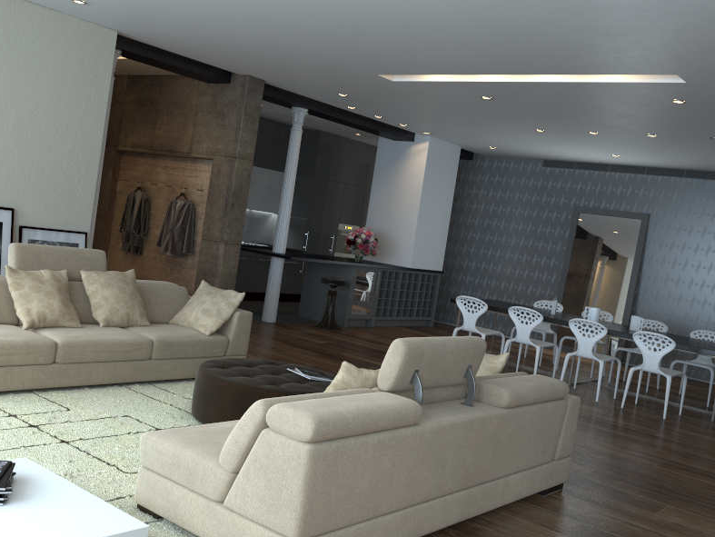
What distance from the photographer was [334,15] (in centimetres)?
610

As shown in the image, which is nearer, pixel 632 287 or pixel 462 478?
pixel 462 478

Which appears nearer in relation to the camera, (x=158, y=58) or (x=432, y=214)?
(x=158, y=58)

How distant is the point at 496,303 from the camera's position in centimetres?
1031

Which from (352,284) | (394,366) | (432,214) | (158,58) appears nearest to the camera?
(394,366)

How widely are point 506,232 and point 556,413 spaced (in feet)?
29.4

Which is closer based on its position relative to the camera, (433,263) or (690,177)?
(690,177)

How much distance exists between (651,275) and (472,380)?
28.3ft

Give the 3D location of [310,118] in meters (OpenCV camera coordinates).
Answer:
(-0.73, -2.32, 12.45)

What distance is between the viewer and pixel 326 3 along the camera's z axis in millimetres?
5785

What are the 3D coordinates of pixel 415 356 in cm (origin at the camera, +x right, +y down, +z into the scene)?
(27, 41, 380)

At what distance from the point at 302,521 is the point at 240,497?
32 centimetres

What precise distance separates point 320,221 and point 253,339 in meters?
5.21

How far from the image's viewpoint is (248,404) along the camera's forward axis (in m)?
5.03

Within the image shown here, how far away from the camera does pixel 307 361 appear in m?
8.29

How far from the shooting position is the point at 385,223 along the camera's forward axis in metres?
12.8

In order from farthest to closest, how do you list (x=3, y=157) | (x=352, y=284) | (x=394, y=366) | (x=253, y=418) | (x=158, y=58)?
(x=352, y=284) > (x=158, y=58) > (x=3, y=157) > (x=394, y=366) > (x=253, y=418)

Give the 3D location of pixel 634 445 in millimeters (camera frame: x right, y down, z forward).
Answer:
(2272, 1452, 6608)

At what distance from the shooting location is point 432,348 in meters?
3.90

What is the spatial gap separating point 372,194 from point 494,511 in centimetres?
894

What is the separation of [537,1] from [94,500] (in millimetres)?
3819

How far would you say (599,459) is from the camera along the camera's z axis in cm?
597

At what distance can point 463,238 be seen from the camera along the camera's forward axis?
14016 mm
